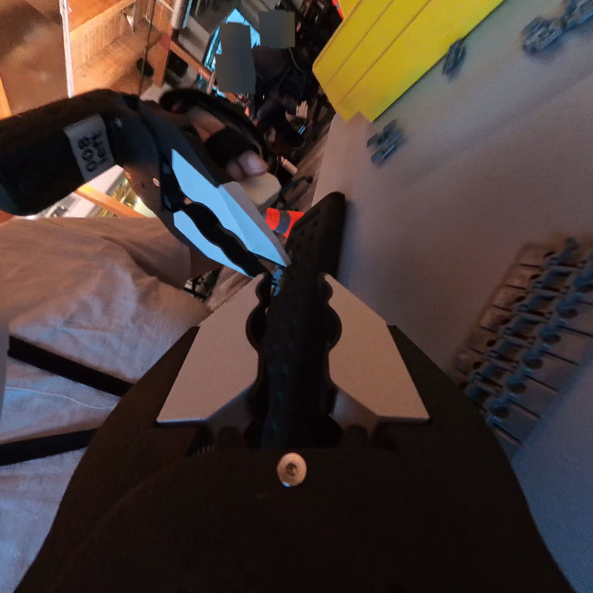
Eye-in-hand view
the yellow box at (385,54) camera distance: 26.7 cm
the spot at pixel (387,309) z-depth: 18.0 cm
nearer the camera, the spot at pixel (30,418) or the spot at pixel (50,146): the spot at pixel (50,146)
camera range to the spot at pixel (37,426): 20.6 cm
the spot at pixel (377,178) or the spot at pixel (91,33) in front: the spot at pixel (377,178)
